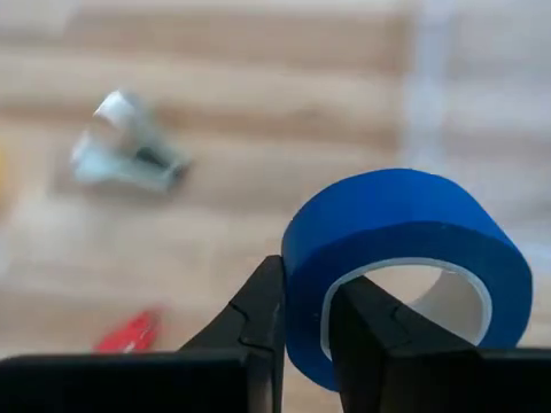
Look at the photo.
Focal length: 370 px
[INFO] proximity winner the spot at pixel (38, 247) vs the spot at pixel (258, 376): The spot at pixel (258, 376).
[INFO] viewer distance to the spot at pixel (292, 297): 9 cm.
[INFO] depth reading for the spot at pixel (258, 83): 22 cm.
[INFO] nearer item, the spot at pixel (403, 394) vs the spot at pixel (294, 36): The spot at pixel (403, 394).
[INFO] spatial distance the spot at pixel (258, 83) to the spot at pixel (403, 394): 19 cm.
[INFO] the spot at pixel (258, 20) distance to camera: 22 cm.
